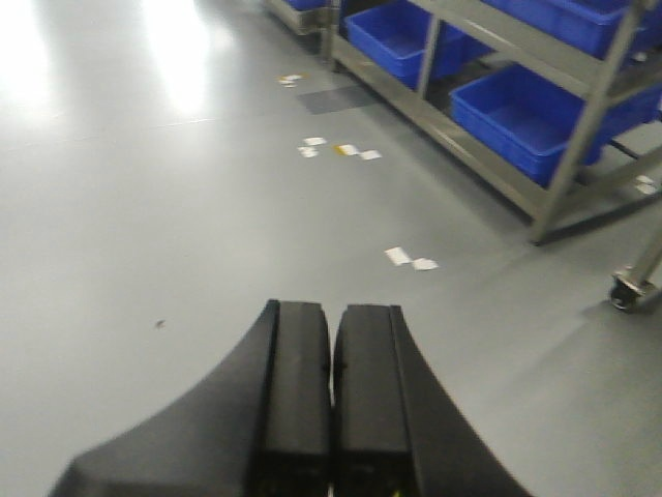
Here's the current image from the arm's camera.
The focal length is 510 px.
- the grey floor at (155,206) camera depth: 5.0 ft.
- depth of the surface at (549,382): 4.2 ft.
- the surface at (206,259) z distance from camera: 4.6 ft.
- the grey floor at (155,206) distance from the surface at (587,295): 4.2 ft.
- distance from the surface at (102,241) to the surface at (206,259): 0.9 ft.
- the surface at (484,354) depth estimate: 4.3 ft.
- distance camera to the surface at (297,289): 4.5 ft.
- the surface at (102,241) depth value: 4.7 ft.
